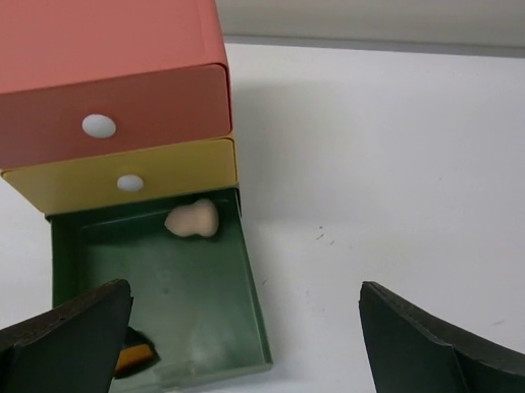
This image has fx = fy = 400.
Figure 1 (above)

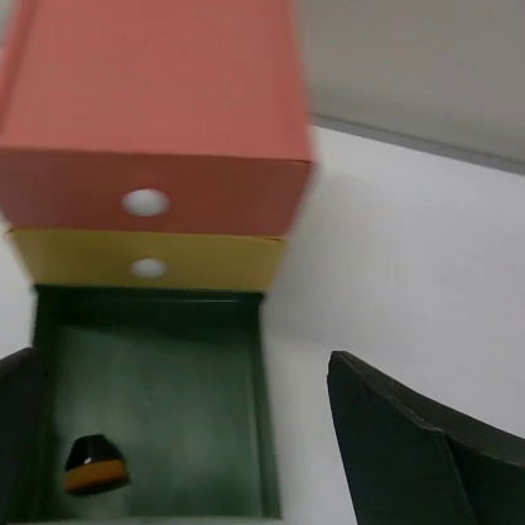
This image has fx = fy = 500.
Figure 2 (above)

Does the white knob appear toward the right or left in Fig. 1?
Left

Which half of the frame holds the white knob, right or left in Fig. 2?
Left

